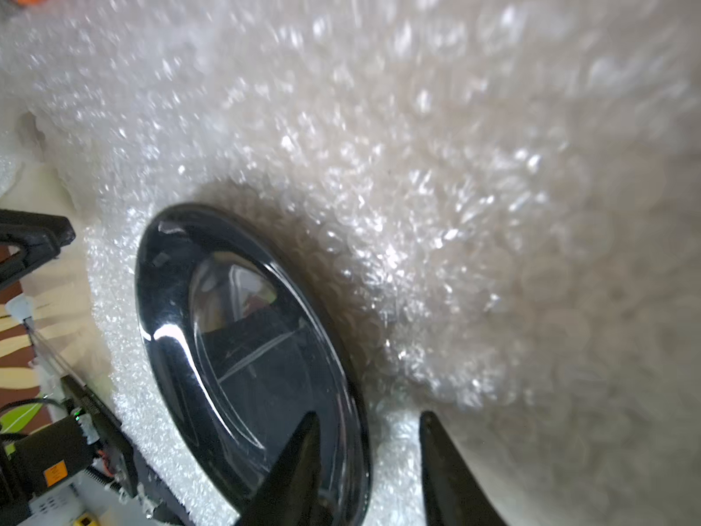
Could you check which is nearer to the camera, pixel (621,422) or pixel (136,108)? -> Pixel (621,422), it seems.
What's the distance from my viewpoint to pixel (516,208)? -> Approximately 7.0 cm.
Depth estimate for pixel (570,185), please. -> 6.3 cm from the camera.
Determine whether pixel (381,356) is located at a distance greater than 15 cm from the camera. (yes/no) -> No.
